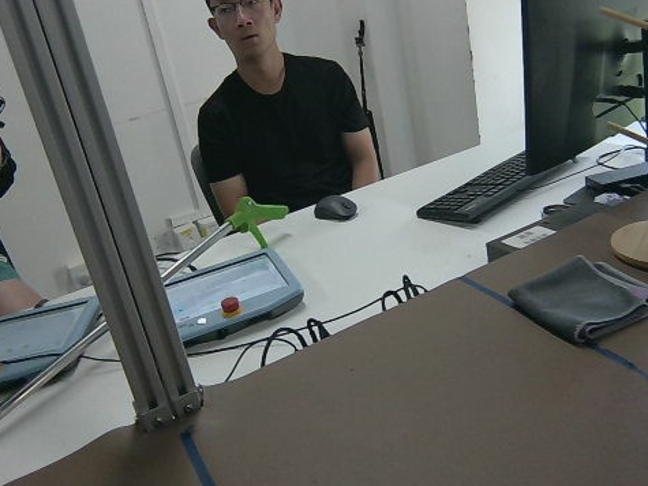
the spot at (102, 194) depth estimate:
57.5 centimetres
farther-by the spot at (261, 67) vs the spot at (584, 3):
65.2 centimetres
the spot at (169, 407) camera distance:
66.0 centimetres
